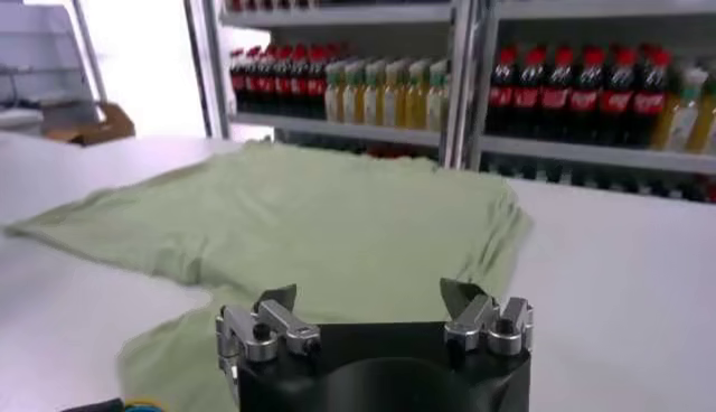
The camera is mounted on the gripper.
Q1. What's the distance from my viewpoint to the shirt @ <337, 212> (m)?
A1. ~0.393 meters

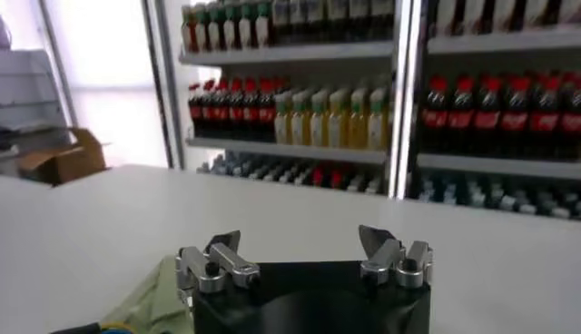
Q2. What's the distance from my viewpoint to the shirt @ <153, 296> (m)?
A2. ~0.293 meters

